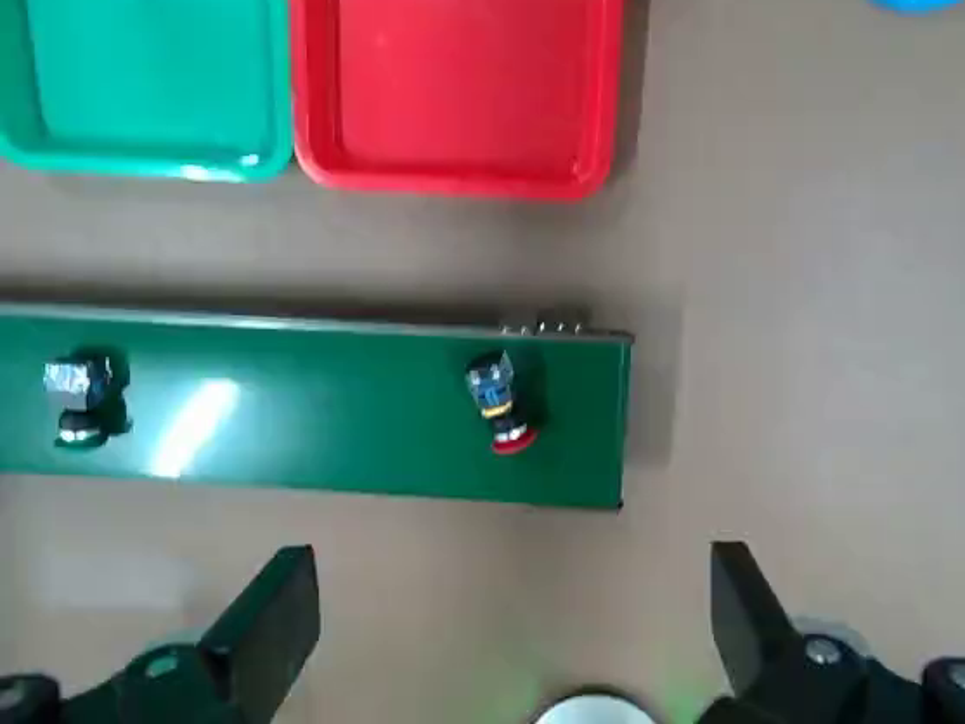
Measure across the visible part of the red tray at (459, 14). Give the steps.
Real size ≈ 26.0 cm
Edge pixels: (293, 45), (619, 45)
Apparent size = 619 − 293 = 326 px
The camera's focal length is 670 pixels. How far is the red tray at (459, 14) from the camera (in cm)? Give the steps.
Depth = focal length × real size / apparent size = 670 × 26.0 / 326 = 53.4 cm
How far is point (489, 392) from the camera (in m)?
0.524
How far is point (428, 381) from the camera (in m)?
0.560
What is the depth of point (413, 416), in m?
0.567
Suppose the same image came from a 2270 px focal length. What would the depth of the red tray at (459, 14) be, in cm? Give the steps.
Depth = focal length × real size / apparent size = 2270 × 26.0 / 326 = 181.0 cm
